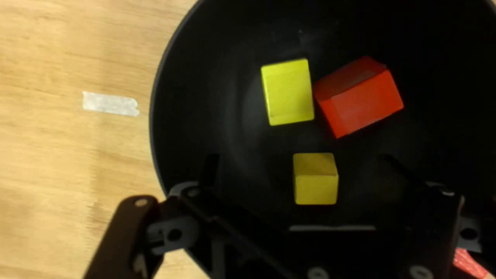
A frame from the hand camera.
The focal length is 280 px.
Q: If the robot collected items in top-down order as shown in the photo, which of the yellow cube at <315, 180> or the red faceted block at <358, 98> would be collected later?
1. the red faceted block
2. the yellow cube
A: 2.
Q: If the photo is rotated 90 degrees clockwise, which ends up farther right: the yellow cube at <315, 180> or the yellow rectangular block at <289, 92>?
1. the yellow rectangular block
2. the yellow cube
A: 1.
